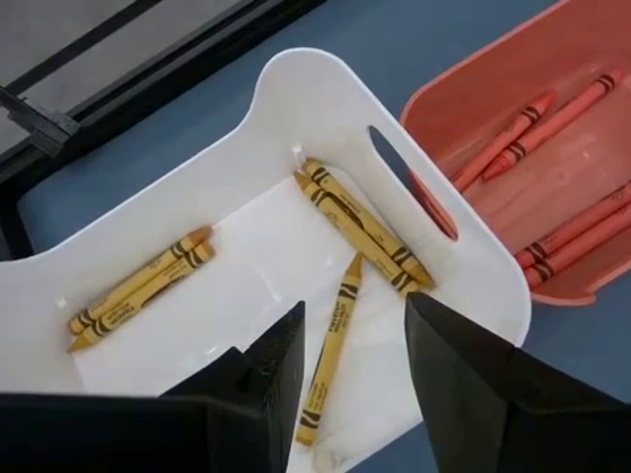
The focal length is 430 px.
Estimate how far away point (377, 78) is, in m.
0.251
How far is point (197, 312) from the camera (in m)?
0.224
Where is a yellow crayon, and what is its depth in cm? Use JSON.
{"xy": [347, 294], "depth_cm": 20.6}
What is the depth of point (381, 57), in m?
0.255
